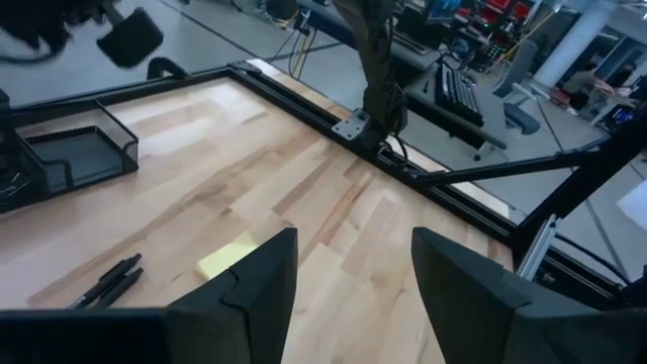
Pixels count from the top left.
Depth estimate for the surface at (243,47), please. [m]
3.10 metres
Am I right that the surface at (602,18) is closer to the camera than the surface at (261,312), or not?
no
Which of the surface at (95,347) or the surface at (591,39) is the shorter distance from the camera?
the surface at (95,347)
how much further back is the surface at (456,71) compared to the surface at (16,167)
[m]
0.93 metres
